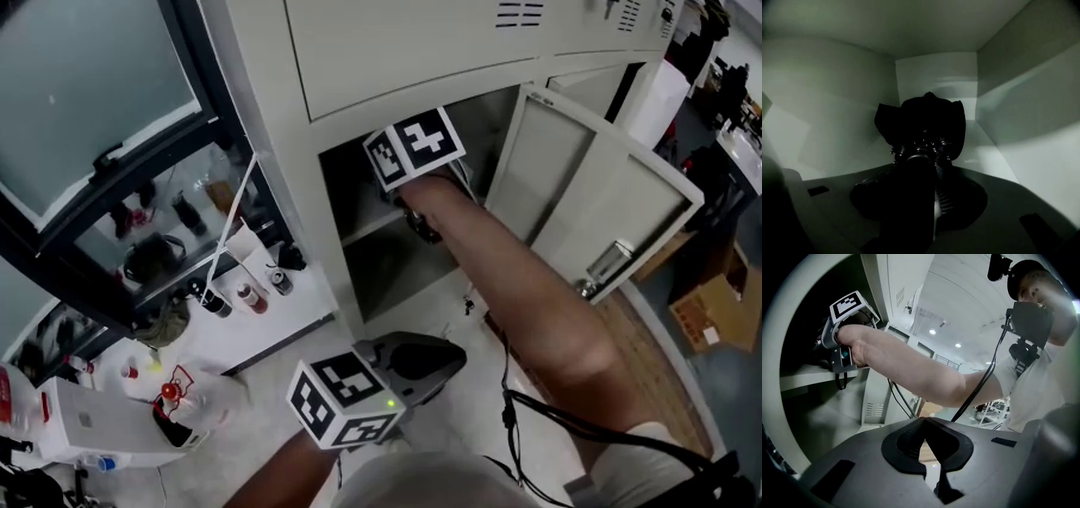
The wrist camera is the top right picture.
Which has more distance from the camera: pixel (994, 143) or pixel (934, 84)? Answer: Pixel (934, 84)
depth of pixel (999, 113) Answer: 15.0 centimeters
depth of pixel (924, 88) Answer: 30.0 centimeters
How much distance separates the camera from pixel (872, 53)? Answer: 18.5 centimeters
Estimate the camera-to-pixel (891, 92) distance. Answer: 29.2 centimeters
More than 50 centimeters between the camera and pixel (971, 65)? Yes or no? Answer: No
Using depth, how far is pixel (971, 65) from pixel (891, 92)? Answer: 28.6 centimeters
